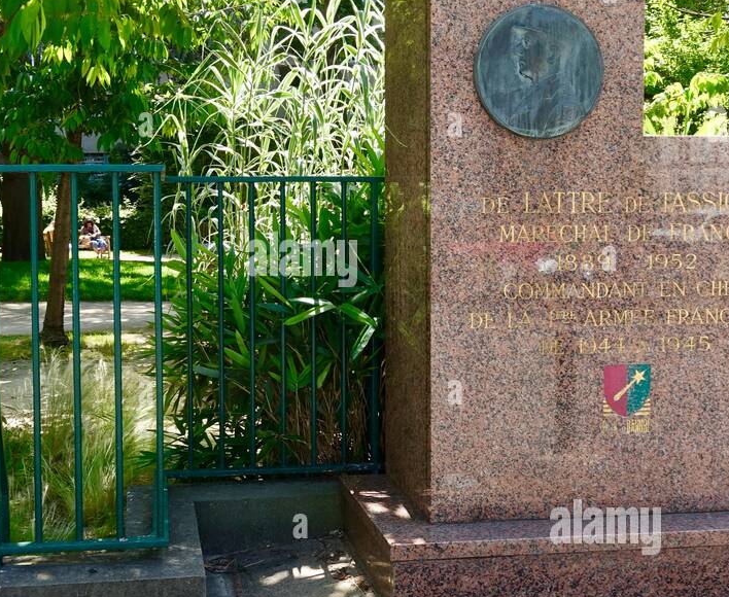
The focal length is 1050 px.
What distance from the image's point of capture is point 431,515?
476cm

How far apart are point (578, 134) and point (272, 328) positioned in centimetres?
199

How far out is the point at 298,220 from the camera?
239 inches

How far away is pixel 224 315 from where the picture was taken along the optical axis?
5990 mm

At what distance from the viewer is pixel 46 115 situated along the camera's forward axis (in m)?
9.74

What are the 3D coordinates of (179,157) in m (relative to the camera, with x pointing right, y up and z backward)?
(-1.24, 0.94, -7.03)

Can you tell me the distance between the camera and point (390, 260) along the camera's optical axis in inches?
217

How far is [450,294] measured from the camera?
4758 millimetres

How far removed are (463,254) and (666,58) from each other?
16.9 m

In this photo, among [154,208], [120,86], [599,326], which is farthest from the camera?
[120,86]

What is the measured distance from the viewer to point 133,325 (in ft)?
48.3

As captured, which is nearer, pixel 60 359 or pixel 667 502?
pixel 667 502

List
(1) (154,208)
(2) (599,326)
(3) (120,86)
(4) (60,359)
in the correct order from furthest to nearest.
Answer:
1. (3) (120,86)
2. (4) (60,359)
3. (2) (599,326)
4. (1) (154,208)

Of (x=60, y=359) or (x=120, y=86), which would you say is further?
(x=120, y=86)

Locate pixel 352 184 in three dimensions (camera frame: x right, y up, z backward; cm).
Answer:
(-7, 67, -619)

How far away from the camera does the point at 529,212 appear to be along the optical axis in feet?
15.8

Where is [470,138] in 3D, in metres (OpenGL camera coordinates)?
(0.47, 0.71, -4.75)

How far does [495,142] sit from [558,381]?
1123 mm

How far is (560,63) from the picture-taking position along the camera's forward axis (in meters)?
4.80

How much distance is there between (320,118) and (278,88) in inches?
16.5

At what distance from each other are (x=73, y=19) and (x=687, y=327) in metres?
3.38

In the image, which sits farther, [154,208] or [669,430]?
[669,430]

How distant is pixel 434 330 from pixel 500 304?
333 millimetres
